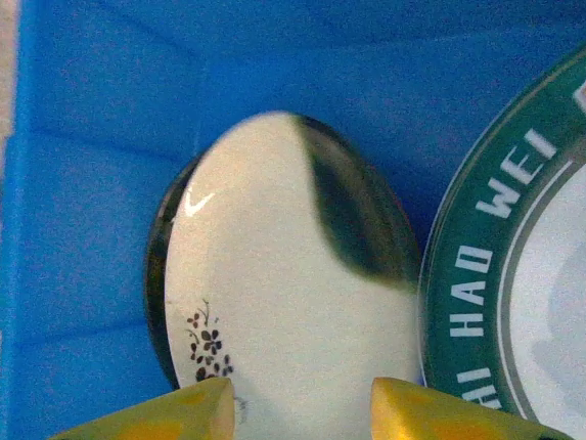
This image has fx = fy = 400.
(1) the bright blue rectangular plastic bin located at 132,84 relative to the jaws, all three axes please
Round it.
Solution: Left: 8 centimetres, up: 6 centimetres and forward: 14 centimetres.
(2) How far off are the gripper fingertips from the green-rimmed plate located at 521,289? Round it.
Solution: 9 centimetres.
